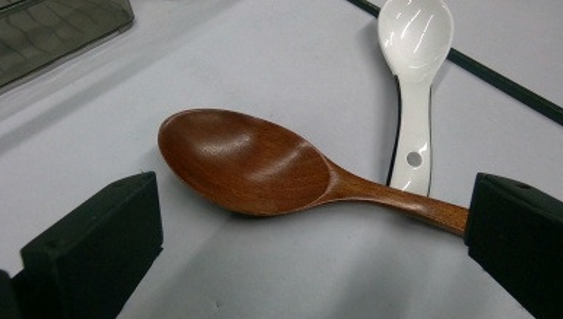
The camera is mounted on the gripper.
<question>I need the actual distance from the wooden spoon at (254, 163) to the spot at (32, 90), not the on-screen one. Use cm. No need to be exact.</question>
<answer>11 centimeters</answer>
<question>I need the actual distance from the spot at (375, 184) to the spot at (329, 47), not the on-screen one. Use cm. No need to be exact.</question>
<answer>10 centimeters</answer>
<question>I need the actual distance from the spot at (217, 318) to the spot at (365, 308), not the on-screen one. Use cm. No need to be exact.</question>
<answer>5 centimeters</answer>
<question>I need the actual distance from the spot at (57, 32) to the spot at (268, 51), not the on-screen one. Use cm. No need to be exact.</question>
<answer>10 centimeters</answer>
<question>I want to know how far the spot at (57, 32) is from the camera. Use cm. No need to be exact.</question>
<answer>15 centimeters</answer>
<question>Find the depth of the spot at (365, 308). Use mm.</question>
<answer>106 millimeters</answer>
